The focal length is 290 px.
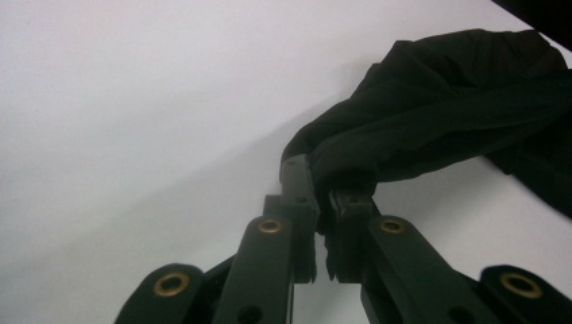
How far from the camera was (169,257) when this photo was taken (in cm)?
13.6

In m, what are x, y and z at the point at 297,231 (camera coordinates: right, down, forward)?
(0.004, 0.019, 0.081)

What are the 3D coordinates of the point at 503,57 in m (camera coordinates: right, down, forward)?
(0.138, -0.066, 0.183)

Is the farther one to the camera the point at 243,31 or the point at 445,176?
the point at 243,31

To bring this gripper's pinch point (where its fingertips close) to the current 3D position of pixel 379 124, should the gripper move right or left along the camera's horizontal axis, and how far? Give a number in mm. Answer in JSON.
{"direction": "right", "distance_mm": 39}

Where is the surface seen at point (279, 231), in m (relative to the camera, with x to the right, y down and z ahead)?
(-0.001, 0.017, 0.072)

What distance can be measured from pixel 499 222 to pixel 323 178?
166 mm

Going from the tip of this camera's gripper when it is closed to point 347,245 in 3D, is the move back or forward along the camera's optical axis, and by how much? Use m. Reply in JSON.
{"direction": "back", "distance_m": 0.033}

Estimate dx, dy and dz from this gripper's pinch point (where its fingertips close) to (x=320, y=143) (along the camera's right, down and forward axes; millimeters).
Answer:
(8, -16, 42)

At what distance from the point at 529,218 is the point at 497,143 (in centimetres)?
7.8

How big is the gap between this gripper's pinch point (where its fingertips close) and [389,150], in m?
0.045

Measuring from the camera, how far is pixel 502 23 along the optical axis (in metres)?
0.395

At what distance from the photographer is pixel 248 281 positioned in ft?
0.183

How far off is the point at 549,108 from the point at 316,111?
13.8cm

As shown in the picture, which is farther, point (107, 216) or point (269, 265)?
point (107, 216)

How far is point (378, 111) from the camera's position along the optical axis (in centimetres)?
16.9

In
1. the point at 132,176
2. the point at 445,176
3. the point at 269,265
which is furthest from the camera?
the point at 445,176

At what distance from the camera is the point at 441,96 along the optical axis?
170mm

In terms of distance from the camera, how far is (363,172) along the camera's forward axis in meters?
0.109

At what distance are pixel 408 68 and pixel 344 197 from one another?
0.126 meters

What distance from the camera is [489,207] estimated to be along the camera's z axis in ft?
0.666

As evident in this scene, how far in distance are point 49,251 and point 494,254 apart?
0.792 feet

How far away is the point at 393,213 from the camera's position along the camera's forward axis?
0.591ft

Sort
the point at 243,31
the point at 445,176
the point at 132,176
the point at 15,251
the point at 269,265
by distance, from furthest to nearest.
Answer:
the point at 243,31, the point at 445,176, the point at 132,176, the point at 15,251, the point at 269,265

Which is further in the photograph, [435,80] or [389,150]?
[435,80]

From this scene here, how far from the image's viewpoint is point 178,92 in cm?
19.3

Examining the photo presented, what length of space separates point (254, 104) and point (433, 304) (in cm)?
17.3
